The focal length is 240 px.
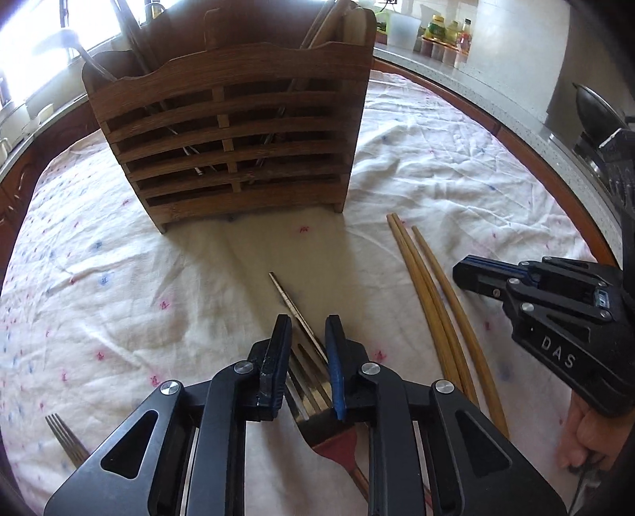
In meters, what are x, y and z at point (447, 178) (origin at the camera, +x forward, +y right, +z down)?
(0.207, 0.143, -0.082)

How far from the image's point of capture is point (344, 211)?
0.573 feet

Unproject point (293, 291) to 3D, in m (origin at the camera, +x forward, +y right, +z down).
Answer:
(0.138, -0.007, 0.018)

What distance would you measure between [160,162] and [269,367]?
0.125 metres

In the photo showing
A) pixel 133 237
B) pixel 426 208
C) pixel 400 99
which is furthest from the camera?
pixel 400 99

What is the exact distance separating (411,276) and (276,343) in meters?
0.098

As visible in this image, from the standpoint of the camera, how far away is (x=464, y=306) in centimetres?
13.4

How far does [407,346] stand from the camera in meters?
0.121

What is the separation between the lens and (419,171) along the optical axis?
8.23 inches

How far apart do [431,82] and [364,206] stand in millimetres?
530

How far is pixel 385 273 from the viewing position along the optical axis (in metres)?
0.147

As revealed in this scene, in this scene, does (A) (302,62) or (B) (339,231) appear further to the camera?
(B) (339,231)

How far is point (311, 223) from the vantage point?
0.167m

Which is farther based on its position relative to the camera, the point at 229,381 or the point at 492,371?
the point at 492,371

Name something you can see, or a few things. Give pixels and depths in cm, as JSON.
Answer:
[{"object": "white spotted cloth", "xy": [139, 298], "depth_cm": 13.1}]

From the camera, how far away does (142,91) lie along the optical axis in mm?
78

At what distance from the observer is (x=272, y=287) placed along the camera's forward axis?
0.140 meters

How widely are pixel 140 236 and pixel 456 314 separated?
0.230 m
